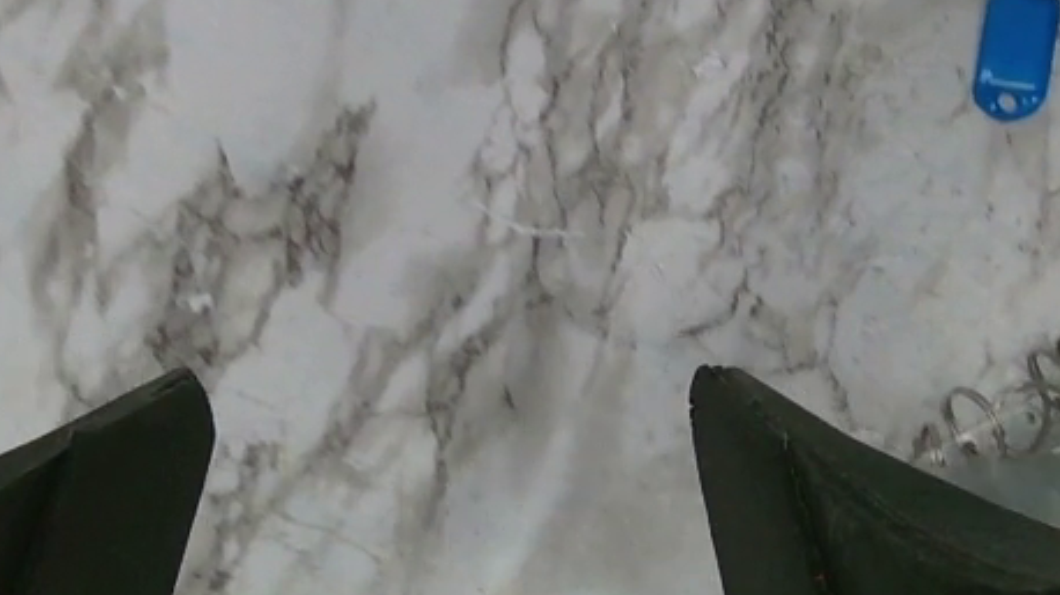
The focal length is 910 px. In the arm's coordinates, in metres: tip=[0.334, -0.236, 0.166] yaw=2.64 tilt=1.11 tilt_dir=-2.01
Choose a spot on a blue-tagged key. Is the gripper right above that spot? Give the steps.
Blue-tagged key: pixel (1024, 10)
Spot straight below the gripper: (533, 438)
Gap right in the image: about 0.164 m
Gap up in the image: about 0.132 m
Image right, in the arm's axes = (cos(yaw), sin(yaw)) = (cos(2.64), sin(2.64)) = (-0.877, 0.481)
Image up, in the arm's axes = (-sin(yaw), cos(yaw)) = (-0.481, -0.877)
Move = gap right * image right + gap up * image up = 0.164 * (-0.877, 0.481) + 0.132 * (-0.481, -0.877) = (-0.207, -0.037) m
Target = tip + move = (0.334, -0.236) + (-0.207, -0.037) = (0.127, -0.273) m
Length of the move = sqrt((-0.207)^2 + (-0.037)^2) = 0.210 m
Lined up (within 0.02 m)? 0.210 >= 0.02, so no
